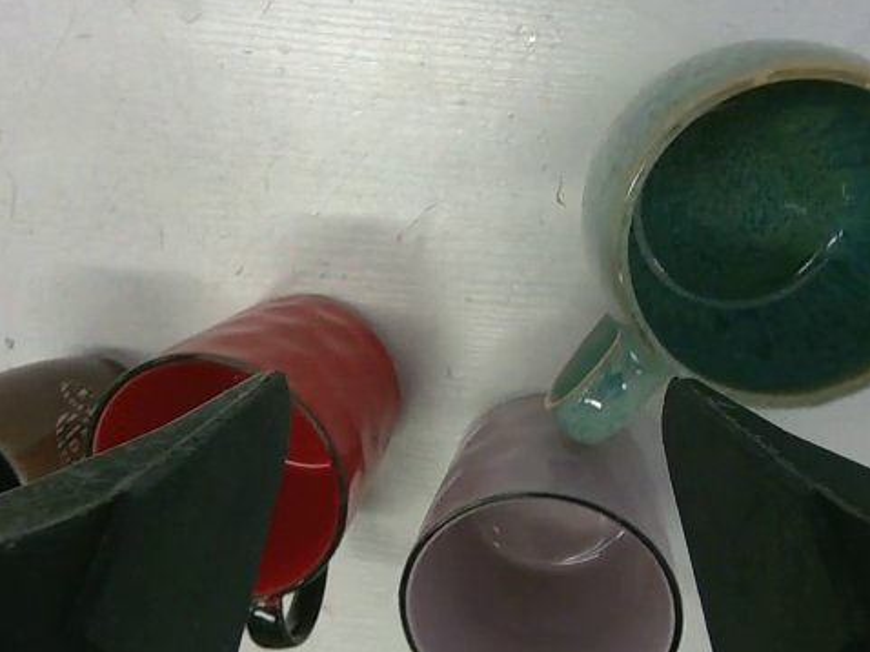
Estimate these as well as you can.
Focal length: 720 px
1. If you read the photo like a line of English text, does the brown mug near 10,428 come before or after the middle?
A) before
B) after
A)
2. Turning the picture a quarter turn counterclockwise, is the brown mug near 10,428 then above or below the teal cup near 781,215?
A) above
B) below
B)
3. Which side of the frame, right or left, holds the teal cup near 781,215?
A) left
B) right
B)
